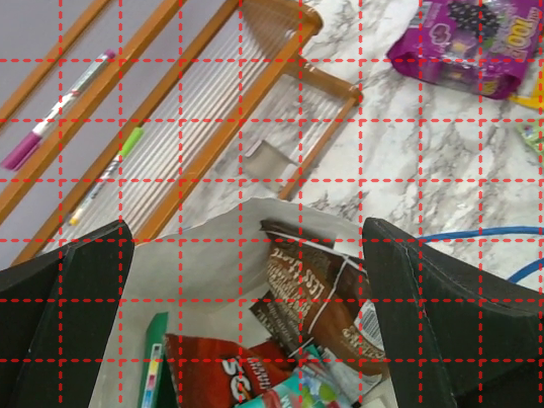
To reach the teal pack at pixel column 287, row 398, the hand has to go right.
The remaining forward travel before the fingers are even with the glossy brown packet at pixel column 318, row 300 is three inches.
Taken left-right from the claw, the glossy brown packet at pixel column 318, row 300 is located two inches to the right.
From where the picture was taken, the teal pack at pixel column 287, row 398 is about fifteen inches away.
